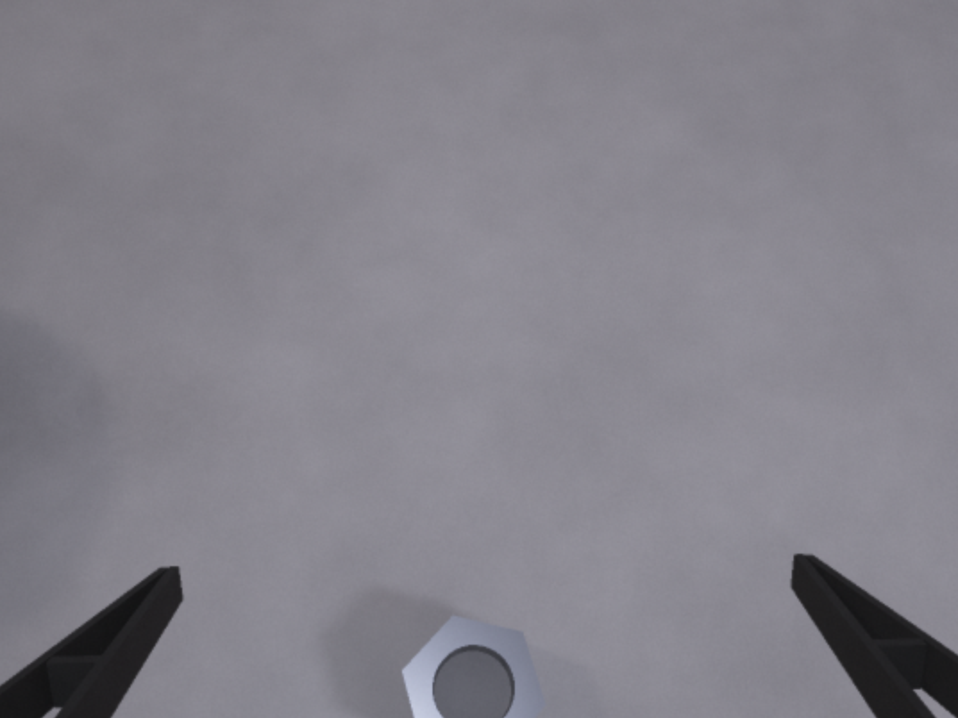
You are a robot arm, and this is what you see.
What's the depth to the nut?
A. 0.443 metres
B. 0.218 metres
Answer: B.
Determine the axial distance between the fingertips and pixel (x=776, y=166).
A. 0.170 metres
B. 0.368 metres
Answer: A.
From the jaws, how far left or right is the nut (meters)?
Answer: left 0.003 metres
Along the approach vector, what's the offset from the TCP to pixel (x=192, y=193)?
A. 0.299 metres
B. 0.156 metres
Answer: B.
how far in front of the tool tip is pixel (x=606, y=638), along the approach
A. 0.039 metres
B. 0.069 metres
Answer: B.
